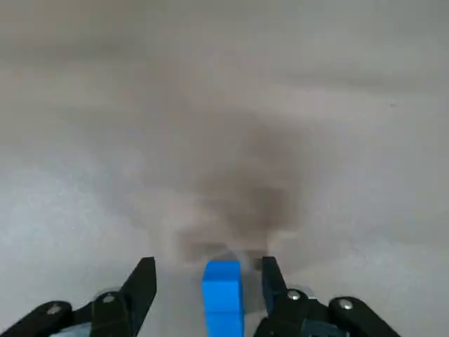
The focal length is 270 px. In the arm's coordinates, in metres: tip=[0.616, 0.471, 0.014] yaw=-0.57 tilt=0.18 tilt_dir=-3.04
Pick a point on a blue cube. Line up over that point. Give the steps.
Blue cube: at (222, 291)
Where the gripper would land: (210, 264)
Offset right in the image ~ 0.010 m
Offset up in the image ~ -0.003 m
Image right, in the arm's axes = (cos(yaw), sin(yaw)) = (cos(-0.57), sin(-0.57)) = (0.842, -0.540)
Image up, in the arm's axes = (-sin(yaw), cos(yaw)) = (0.540, 0.842)
Move = offset right * image right + offset up * image up = 0.010 * (0.842, -0.540) + (-0.003) * (0.540, 0.842) = (0.007, -0.008) m
Target = tip + move = (0.616, 0.471) + (0.007, -0.008) = (0.623, 0.463) m
Distance to move = sqrt(0.007**2 + (-0.008)**2) = 0.011 m
Lined up to begin with (within 0.02 m)? 0.011 < 0.02, so yes
